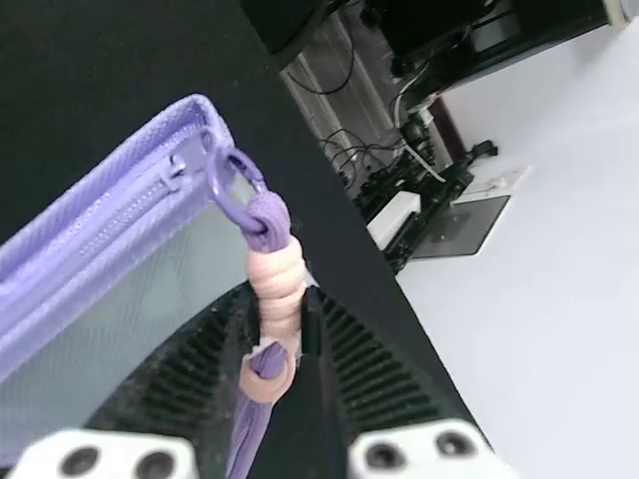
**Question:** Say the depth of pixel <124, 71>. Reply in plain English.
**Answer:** Looking through the camera, pixel <124, 71> is about 11.0 in away.

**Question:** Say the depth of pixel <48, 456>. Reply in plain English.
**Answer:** Looking through the camera, pixel <48, 456> is about 2.8 in away.

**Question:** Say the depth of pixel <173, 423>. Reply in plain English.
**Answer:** Looking through the camera, pixel <173, 423> is about 3.3 in away.

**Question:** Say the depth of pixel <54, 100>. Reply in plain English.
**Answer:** Looking through the camera, pixel <54, 100> is about 10.0 in away.

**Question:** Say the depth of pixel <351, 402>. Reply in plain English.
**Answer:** Looking through the camera, pixel <351, 402> is about 3.5 in away.

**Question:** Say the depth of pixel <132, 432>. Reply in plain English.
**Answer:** Looking through the camera, pixel <132, 432> is about 3.1 in away.

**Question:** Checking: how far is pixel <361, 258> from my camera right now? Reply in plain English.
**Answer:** Looking through the camera, pixel <361, 258> is about 15.0 in away.

